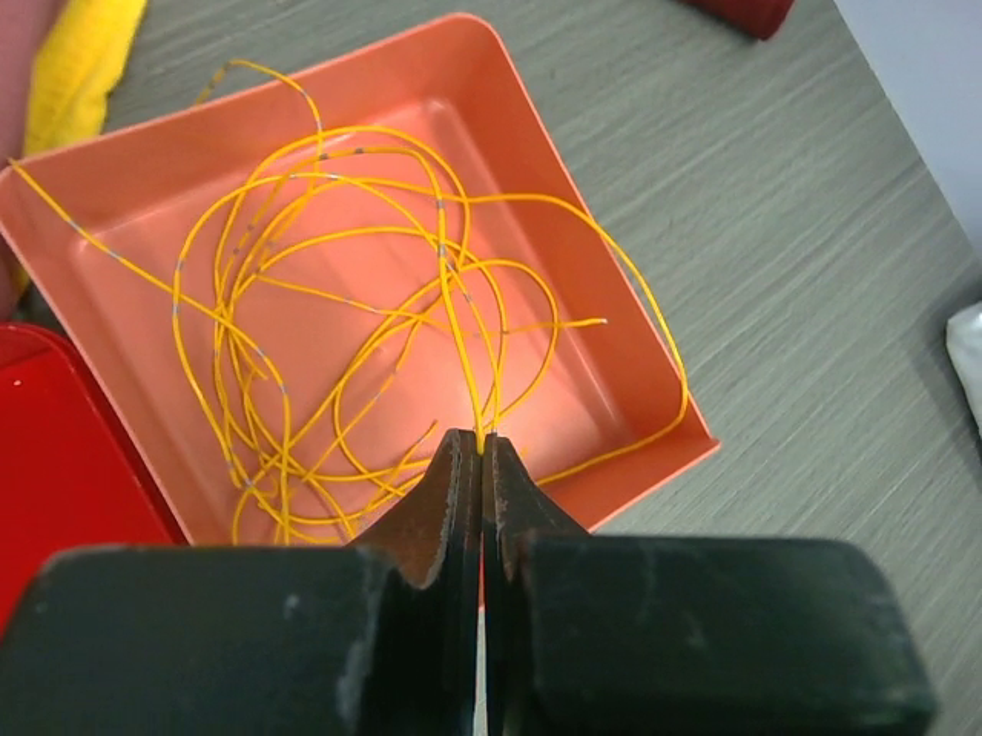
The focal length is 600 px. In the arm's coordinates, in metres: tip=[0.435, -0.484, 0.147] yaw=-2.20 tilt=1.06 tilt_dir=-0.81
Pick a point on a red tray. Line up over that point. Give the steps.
Red tray: at (77, 486)
Going straight down, the gripper lands at: (396, 454)
Error right in the picture: about -0.120 m
Error up in the picture: about -0.012 m
Picture right, in the arm's axes = (cos(yaw), sin(yaw)) = (cos(-2.20), sin(-2.20)) = (-0.589, -0.808)
Picture up, in the arm's axes = (-sin(yaw), cos(yaw)) = (0.808, -0.589)
Move = error right * picture right + error up * picture up = -0.120 * (-0.589, -0.808) + (-0.012) * (0.808, -0.589) = (0.061, 0.104) m
Goal = tip + move = (0.435, -0.484) + (0.061, 0.104) = (0.496, -0.380) m
Distance to move = sqrt(0.061^2 + 0.104^2) = 0.121 m
Lined up before moving (within 0.02 m)? 0.121 >= 0.02, so no
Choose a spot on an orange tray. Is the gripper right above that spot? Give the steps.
Orange tray: at (441, 83)
Going straight down, the gripper lands at: (396, 454)
Error right in the picture: about 0.012 m
Error up in the picture: about 0.163 m
Picture right, in the arm's axes = (cos(yaw), sin(yaw)) = (cos(-2.20), sin(-2.20)) = (-0.589, -0.808)
Picture up, in the arm's axes = (-sin(yaw), cos(yaw)) = (0.808, -0.589)
Move = error right * picture right + error up * picture up = 0.012 * (-0.589, -0.808) + 0.163 * (0.808, -0.589) = (0.125, -0.106) m
Goal = tip + move = (0.435, -0.484) + (0.125, -0.106) = (0.560, -0.590) m
Distance to move = sqrt(0.125^2 + (-0.106)^2) = 0.164 m
Lined up (within 0.02 m)? 0.164 >= 0.02, so no
